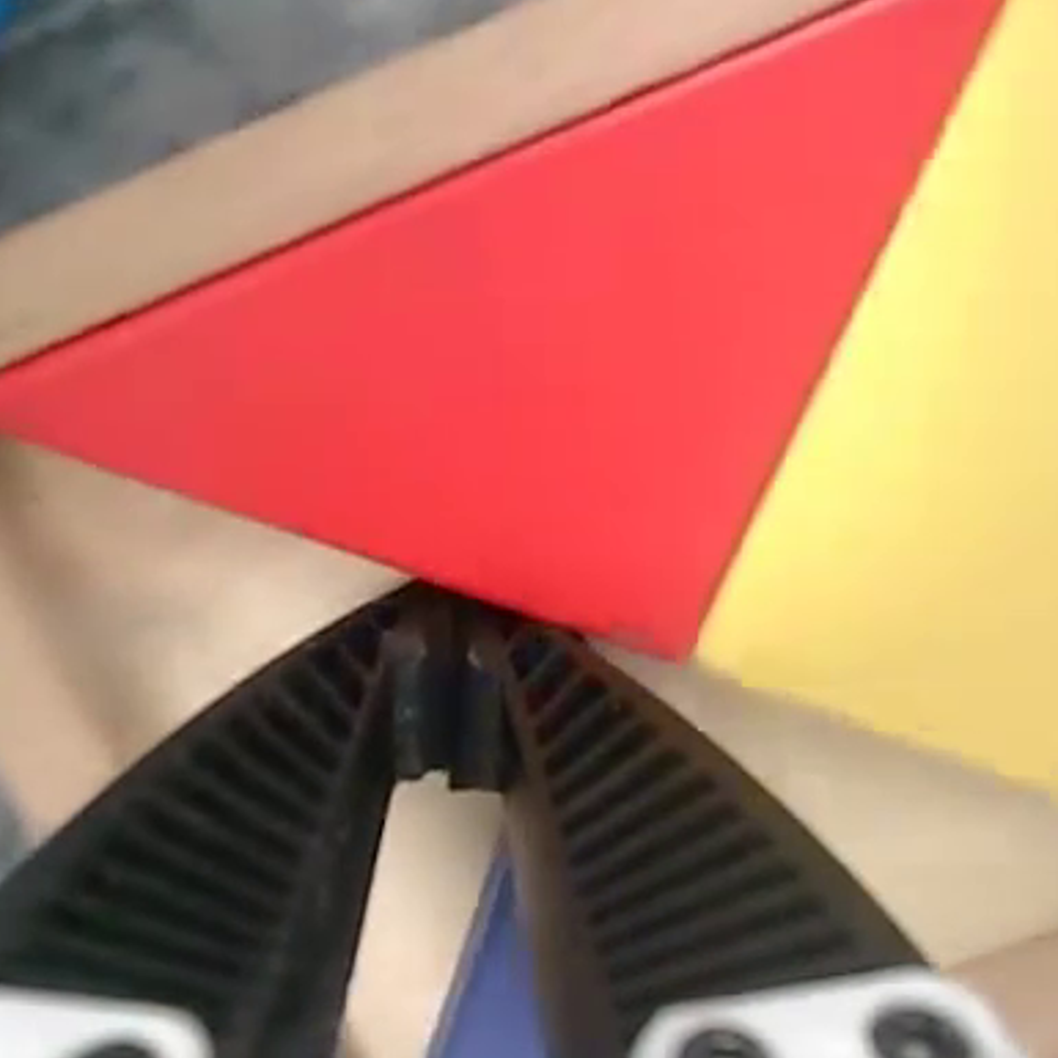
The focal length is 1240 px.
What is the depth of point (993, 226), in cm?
10.5
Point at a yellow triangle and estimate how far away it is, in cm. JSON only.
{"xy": [976, 572], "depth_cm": 11.4}
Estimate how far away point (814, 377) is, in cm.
10.8
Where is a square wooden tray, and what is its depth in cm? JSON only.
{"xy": [78, 603], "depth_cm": 11.6}
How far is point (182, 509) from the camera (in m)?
0.114
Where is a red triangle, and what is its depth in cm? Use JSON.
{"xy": [526, 383], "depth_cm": 10.6}
